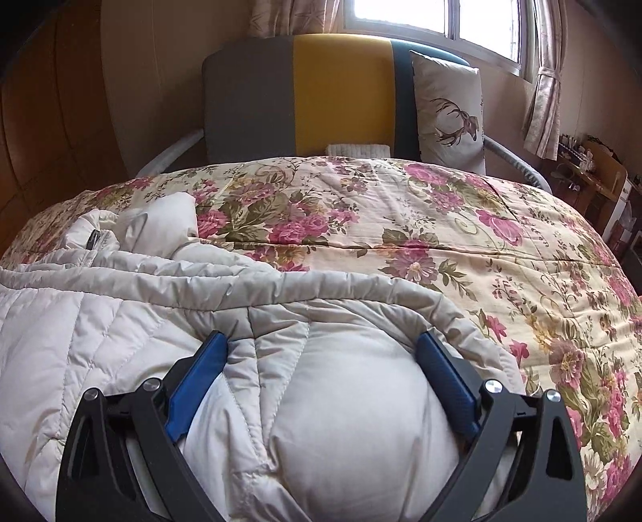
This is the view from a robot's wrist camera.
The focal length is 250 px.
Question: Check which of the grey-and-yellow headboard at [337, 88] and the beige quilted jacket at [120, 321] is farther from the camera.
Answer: grey-and-yellow headboard

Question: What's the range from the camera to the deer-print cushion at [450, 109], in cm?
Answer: 68

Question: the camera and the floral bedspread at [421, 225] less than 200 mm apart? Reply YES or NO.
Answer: NO

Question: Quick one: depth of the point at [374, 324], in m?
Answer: 0.12

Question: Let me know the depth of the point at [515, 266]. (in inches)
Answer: 8

